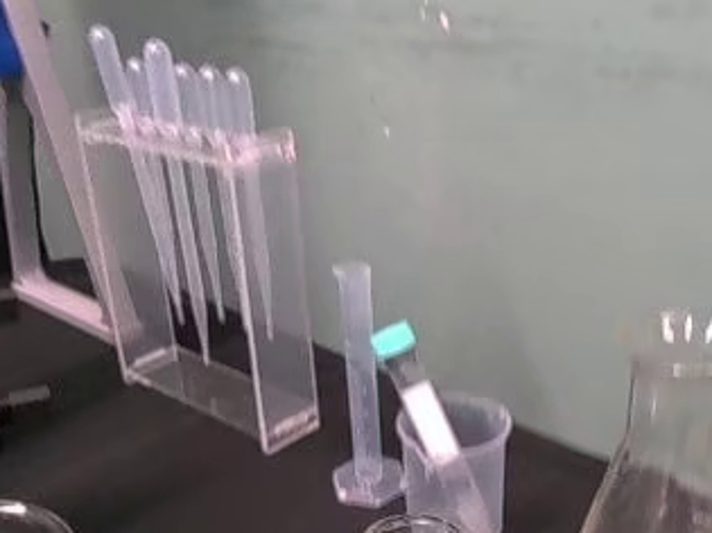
- the surface at (459, 351) distance from lens: 37 inches.
- depth reading for the surface at (134, 111): 22 inches.
- the surface at (530, 357) ↔ the surface at (141, 267) distance: 17 inches.
- greater camera distance (the surface at (141, 267), the surface at (530, 357)): The surface at (530, 357).
- the surface at (73, 464)–the surface at (238, 179) distance: 8 inches.
- the surface at (159, 152) camera distance: 21 inches.
- Euclidean the surface at (159, 152)–the surface at (134, 111): 2 inches.
- the surface at (73, 464) z distance from camera: 21 inches.
